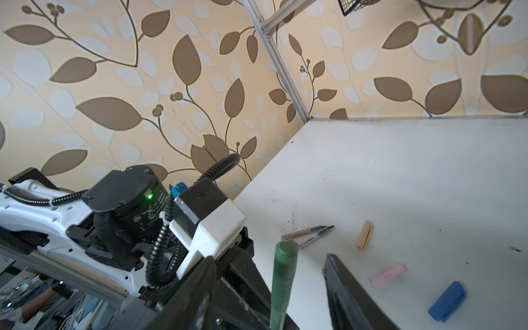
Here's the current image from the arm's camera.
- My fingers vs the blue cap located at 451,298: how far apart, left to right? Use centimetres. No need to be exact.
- Right 25 centimeters
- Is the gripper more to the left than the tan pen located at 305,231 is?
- Yes
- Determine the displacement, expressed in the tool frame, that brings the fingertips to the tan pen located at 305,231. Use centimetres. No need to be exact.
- Right 9 centimeters, then down 26 centimeters, then forward 27 centimeters
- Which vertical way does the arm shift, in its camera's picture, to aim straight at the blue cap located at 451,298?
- Down
